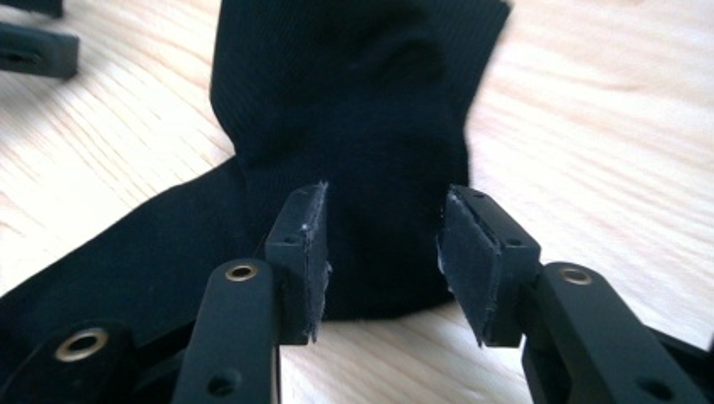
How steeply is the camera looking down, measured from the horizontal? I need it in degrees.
about 61°
